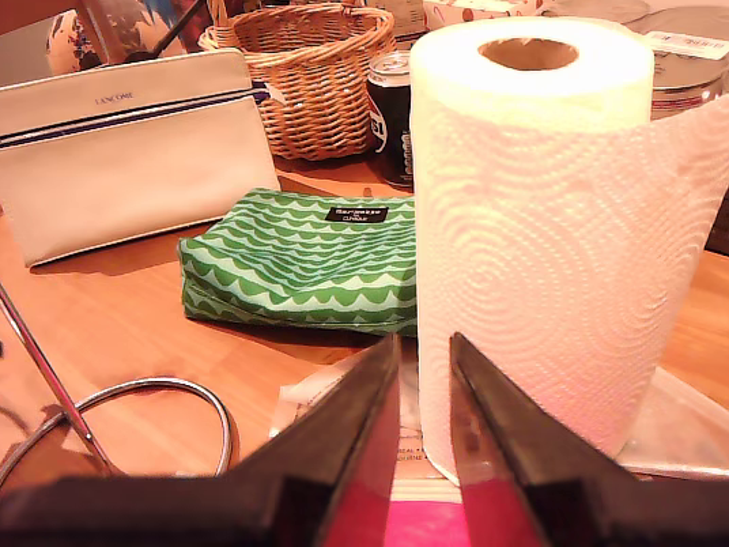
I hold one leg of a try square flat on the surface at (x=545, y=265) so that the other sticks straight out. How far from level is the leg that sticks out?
1 deg
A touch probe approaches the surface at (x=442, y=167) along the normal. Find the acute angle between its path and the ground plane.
3 deg
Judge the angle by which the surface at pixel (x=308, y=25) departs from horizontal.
85 deg
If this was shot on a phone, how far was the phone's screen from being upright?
38 deg
